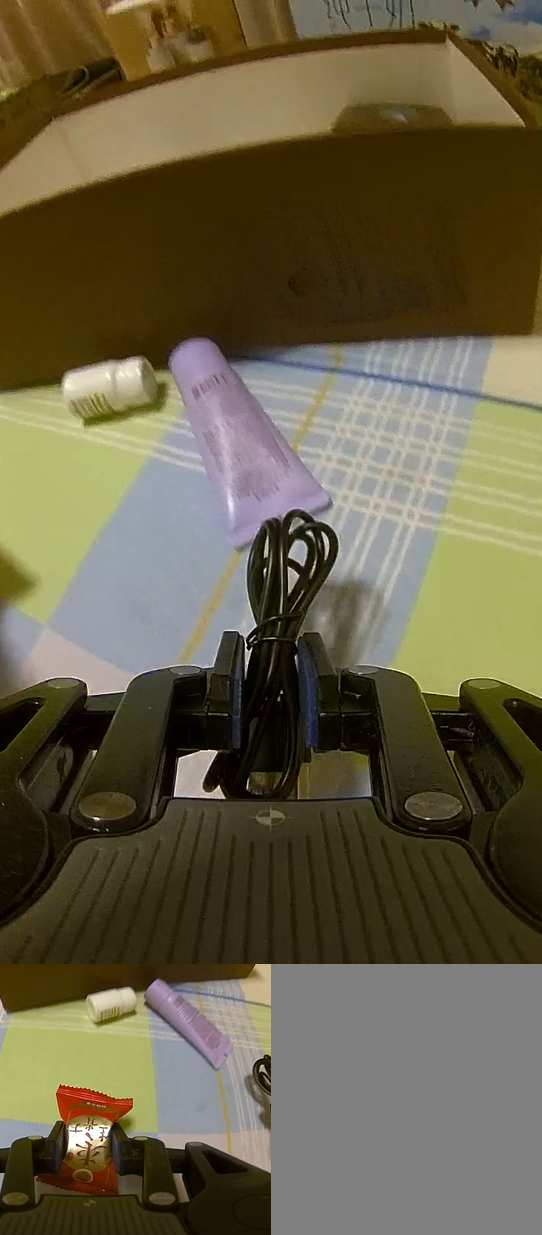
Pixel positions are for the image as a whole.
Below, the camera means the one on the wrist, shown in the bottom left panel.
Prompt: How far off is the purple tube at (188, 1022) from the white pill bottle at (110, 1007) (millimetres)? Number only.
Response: 79

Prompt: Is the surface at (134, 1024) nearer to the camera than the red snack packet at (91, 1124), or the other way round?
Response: red snack packet at (91, 1124)

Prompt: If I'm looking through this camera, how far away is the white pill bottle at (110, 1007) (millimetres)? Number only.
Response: 225

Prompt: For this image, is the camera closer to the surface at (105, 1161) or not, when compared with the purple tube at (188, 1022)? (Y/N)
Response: Y

